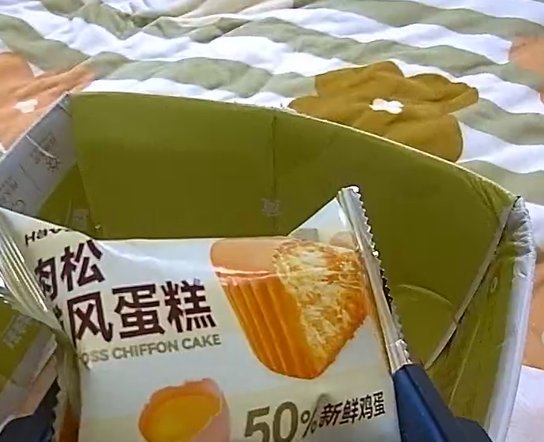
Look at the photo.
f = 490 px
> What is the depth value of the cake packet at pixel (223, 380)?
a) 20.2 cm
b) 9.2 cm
b
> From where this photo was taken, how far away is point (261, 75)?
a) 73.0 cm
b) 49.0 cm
a
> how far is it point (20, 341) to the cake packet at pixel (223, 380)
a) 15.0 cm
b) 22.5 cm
b
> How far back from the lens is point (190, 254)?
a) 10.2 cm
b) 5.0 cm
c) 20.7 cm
a
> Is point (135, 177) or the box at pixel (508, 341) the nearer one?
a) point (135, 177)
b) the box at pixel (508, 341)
b
